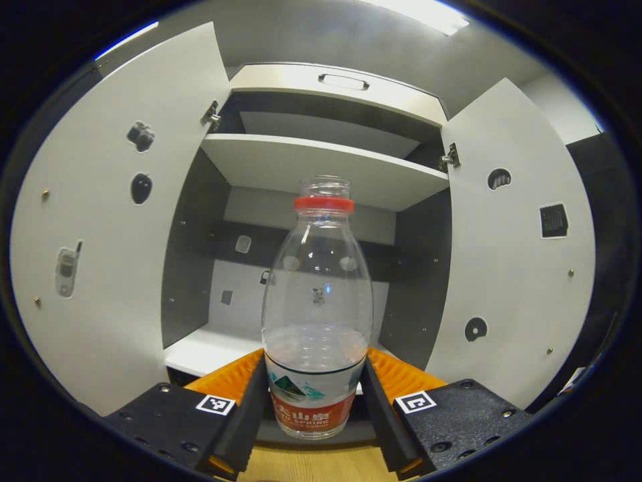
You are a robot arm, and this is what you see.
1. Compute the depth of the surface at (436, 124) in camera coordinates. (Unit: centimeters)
Approx. 36.1 cm.
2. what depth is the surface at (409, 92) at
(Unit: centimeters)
Approx. 36.9 cm.
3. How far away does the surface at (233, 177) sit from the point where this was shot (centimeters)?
Approx. 49.3 cm.
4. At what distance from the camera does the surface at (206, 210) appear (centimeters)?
Approx. 42.5 cm.
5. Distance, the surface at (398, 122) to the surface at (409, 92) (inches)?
Approx. 4.7 in.
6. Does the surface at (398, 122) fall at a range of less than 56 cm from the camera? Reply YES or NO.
YES.
